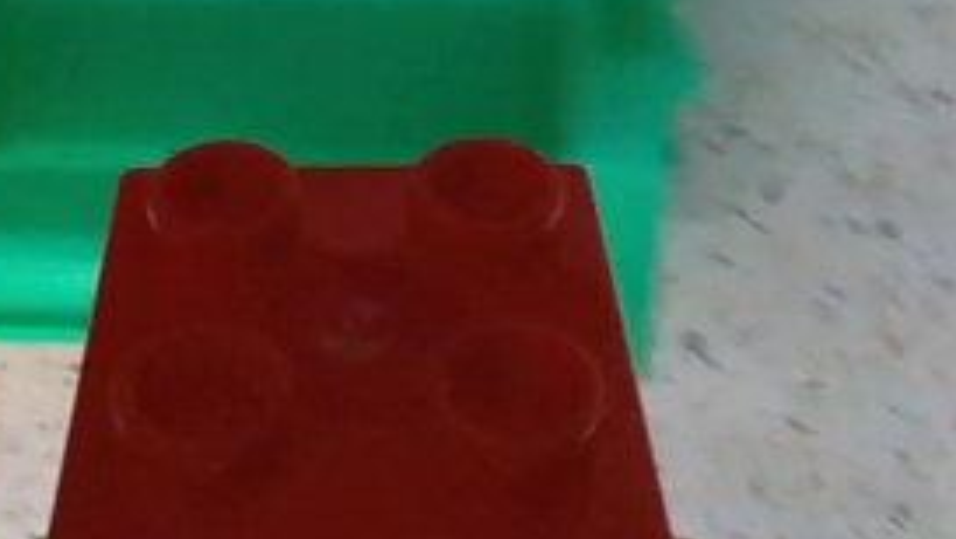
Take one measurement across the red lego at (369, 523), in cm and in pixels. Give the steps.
Actual size ~ 3.2 cm
Edge pixels: (54, 523), (667, 523)
Size in the image = 667 - 54 = 613 px
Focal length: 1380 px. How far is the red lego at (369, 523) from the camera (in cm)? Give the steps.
Distance = focal length * actual size / size in the image = 1380 * 3.2 / 613 = 7.2 cm
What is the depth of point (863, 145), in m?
0.211
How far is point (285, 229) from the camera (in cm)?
8.7
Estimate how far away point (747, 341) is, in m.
0.220
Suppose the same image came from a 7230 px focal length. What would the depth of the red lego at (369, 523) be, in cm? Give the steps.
Distance = focal length * actual size / size in the image = 7230 * 3.2 / 613 = 37.7 cm
